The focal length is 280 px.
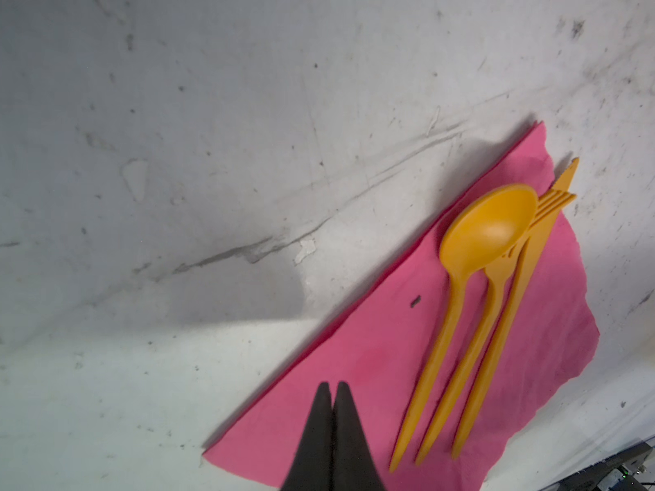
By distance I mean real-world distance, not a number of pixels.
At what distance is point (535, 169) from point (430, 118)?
0.06 meters

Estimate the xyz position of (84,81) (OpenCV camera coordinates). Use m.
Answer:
(-0.060, -0.038, 0.069)

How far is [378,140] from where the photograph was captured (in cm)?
9.8

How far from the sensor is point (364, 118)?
0.09 m

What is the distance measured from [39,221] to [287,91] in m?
0.08

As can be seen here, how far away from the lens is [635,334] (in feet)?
0.78

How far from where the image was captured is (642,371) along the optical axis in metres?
0.28

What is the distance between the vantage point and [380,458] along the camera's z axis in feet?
0.56

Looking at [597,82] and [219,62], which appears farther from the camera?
[597,82]

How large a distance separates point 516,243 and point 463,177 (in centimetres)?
4.7

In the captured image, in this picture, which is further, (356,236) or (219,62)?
(356,236)

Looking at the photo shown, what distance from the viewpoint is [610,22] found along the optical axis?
0.11 m

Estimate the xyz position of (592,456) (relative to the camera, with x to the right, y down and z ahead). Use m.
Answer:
(0.320, 0.238, 0.326)

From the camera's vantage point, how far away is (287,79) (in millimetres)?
83

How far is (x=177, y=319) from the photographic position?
9.9 centimetres

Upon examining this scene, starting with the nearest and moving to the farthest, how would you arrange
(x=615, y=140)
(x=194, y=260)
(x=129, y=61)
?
(x=129, y=61) → (x=194, y=260) → (x=615, y=140)

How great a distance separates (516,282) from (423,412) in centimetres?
9.0
